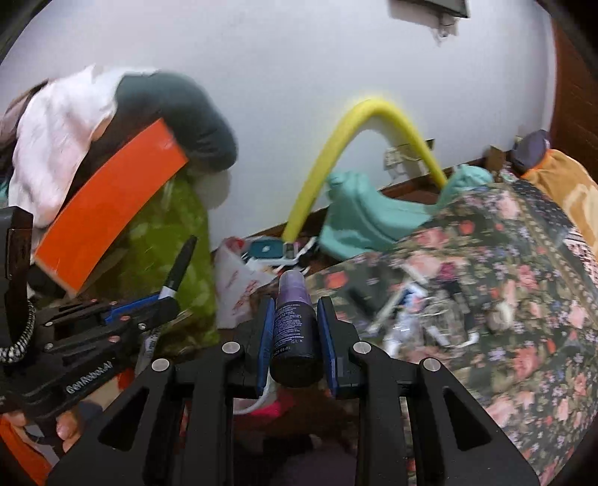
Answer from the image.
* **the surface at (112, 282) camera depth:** 32.6 centimetres
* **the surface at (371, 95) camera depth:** 68.0 centimetres
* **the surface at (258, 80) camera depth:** 56.2 centimetres
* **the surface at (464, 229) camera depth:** 31.4 centimetres
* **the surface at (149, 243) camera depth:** 33.1 centimetres
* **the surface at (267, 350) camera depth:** 8.3 centimetres
